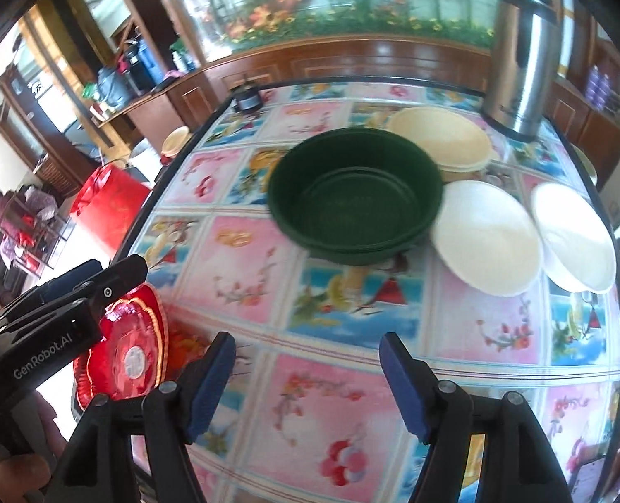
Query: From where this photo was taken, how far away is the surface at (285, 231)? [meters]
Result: 0.21 m.
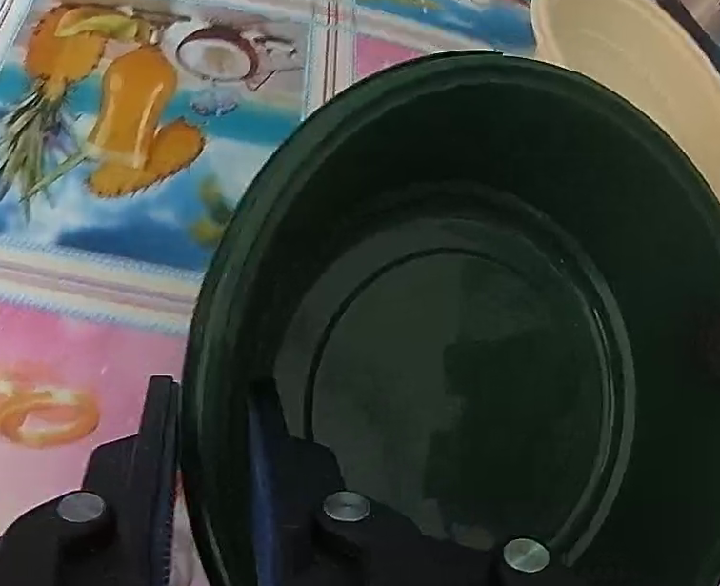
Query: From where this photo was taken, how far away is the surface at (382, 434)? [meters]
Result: 0.16 m.
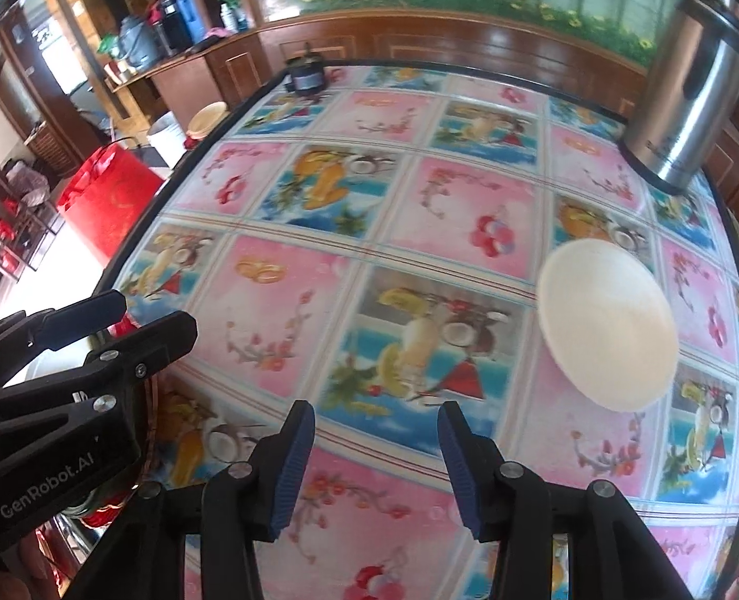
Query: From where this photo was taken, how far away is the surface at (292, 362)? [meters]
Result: 0.23 m.
